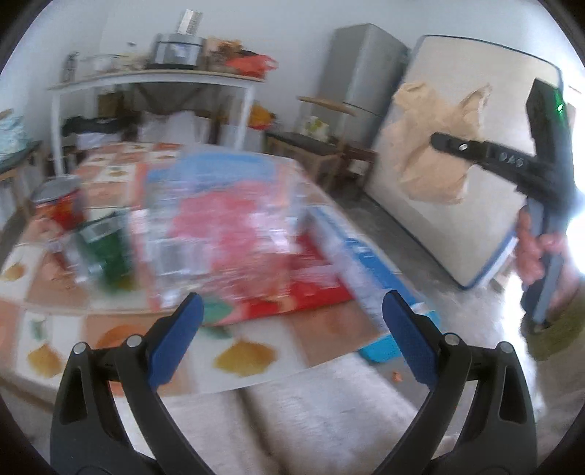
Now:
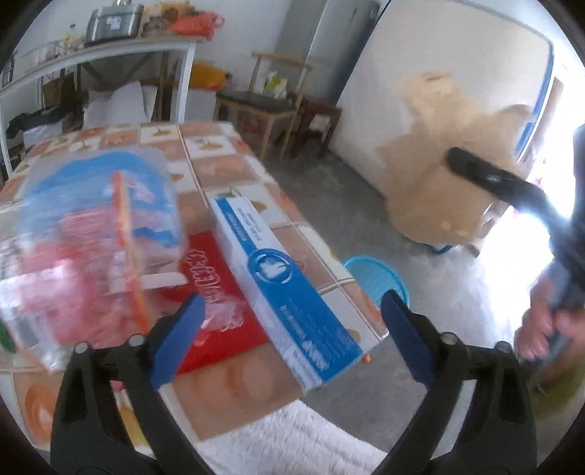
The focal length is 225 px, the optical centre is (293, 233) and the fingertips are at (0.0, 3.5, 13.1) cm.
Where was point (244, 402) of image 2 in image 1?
[342, 337]
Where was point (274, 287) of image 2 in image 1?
[362, 258]
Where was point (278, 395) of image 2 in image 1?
[364, 334]
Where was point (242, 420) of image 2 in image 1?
[340, 351]
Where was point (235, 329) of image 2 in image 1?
[332, 288]
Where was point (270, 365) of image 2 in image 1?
[357, 314]
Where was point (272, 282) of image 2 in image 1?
[362, 255]
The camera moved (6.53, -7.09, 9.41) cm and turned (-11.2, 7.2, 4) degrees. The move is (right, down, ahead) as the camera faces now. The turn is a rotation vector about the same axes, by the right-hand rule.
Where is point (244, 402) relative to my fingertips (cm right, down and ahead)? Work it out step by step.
Match in image 1: (342, 337)
Lens distortion: too large to triangulate
Estimated depth: about 13.6 cm
Right of the camera: about -3.8 cm
Down from the camera: about 13.1 cm
Offset = (right, down, depth) - fingertips = (-3.8, 13.1, 13.6) - (0.0, 3.5, 13.1) = (-3.8, 9.6, 0.5) cm
Between the fingers? no
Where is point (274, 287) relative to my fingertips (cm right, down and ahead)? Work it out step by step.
Match in image 1: (362, 258)
Lens distortion: small
With the camera's turn undone = (362, 258) rotated by (11.2, -7.2, -4) degrees = (332, 210)
Disparity in y = 210 - 287 = -77 px
Pixels from centre = 210 - 233 = -23 px
Depth = (focal length * move down - pixels from centre * move ahead) / disparity = (225 * (-7.09) - (-23) * 9.41) / (-77) = (-1595.25 - (-216.43)) / (-77) = -1378.82 / (-77) = 17.9 cm
Right of the camera = (x - centre x) * depth / focal length = (274 - 293) * 17.9 / 225 = -1.5 cm
Down from the camera = (y - centre y) * depth / focal length = (287 - 233) * 17.9 / 225 = 4.3 cm
Offset = (right, down, depth) - fingertips = (-1.5, 4.3, 17.9) - (0.0, 3.5, 13.1) = (-1.5, 0.8, 4.8) cm
Between the fingers? no
